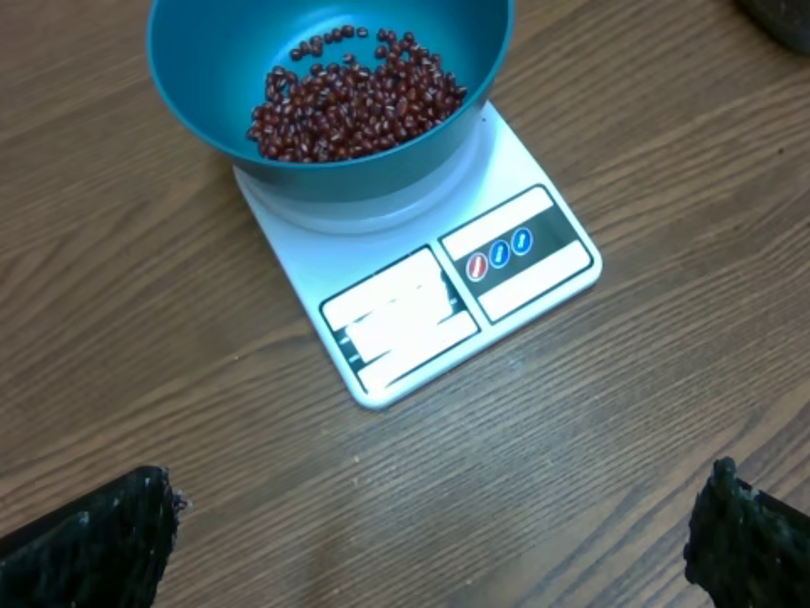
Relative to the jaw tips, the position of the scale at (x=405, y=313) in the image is higher.
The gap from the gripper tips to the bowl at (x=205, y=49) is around 273 millimetres.
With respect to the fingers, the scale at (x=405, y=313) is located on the left.
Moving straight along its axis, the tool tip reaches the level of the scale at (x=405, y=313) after 185 millimetres.
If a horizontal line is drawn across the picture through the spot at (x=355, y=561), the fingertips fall above it.
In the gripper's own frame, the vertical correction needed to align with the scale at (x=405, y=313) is 58 millimetres down.
